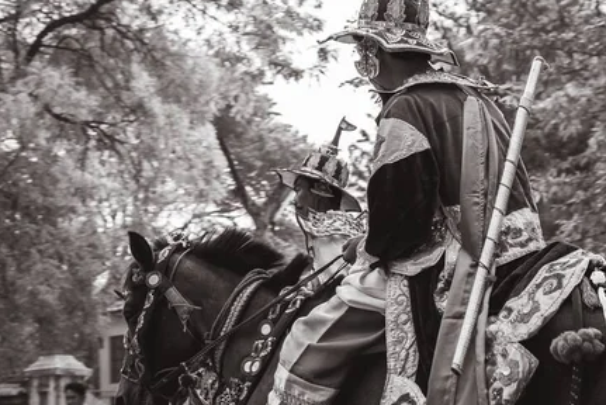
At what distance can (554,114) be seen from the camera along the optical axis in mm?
12706

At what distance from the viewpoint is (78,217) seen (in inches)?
738

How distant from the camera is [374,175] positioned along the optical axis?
585 cm

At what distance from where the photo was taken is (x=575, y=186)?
40.8ft

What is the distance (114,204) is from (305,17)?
12.4 ft

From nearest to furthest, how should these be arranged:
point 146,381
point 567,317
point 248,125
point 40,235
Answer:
point 567,317, point 146,381, point 40,235, point 248,125

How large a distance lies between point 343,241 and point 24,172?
9302mm

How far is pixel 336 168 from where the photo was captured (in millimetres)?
10012

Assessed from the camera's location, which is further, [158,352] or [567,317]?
[158,352]

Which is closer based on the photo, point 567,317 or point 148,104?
point 567,317

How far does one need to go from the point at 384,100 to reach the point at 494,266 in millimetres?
1124

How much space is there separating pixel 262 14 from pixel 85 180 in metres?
3.18

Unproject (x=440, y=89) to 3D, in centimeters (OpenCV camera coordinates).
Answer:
(59, -49, 611)

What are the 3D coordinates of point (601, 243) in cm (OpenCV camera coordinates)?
(249, 35, 1183)

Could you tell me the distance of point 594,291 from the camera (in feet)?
17.7

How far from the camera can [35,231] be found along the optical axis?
59.4 feet

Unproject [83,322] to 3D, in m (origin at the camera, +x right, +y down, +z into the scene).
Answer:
(-2.88, 1.58, 18.69)

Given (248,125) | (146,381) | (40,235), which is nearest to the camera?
(146,381)

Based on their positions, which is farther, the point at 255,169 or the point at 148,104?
the point at 255,169

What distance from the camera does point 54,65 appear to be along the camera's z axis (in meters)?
19.1

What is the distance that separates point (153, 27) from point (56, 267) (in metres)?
3.54

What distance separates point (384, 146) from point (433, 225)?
15.8 inches

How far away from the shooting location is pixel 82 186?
61.2ft
